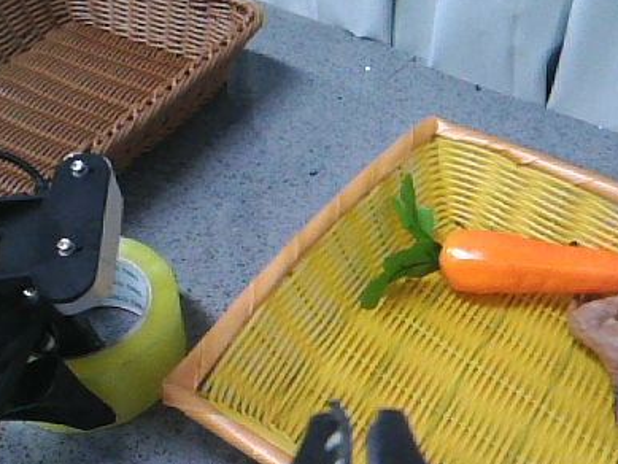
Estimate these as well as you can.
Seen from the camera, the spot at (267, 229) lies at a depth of 0.56 m.
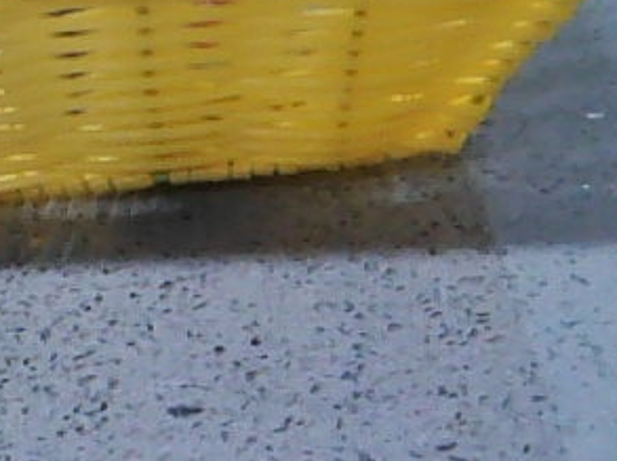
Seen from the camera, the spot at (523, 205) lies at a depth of 0.24 m.
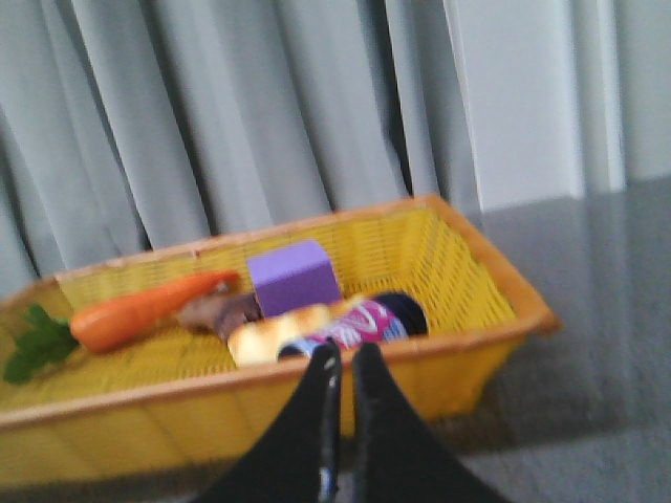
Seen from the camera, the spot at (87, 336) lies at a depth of 0.43 m.
